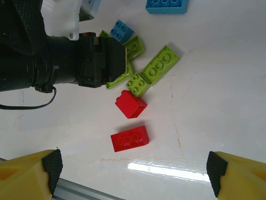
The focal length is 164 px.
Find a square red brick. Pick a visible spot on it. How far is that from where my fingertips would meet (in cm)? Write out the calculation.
Where the fingertips would meet: at (134, 158), depth ≈ 9.4 cm
Square red brick: at (131, 104), depth ≈ 27.1 cm
Forward = object depth - fingertip depth = 27.1 - 9.4 = 17.7 cm
Right of the fingertips ≈ -0.3 cm
Down from the fingertips ≈ -2.6 cm
Total distance = √(forward² + right² + down²) = √(17.7² + (-0.3)² + (-2.6)²) = 17.9 cm
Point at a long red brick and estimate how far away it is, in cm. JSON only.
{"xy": [129, 139], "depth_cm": 28.2}
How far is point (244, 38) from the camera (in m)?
0.22
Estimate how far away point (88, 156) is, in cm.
35.5
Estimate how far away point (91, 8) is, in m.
0.20
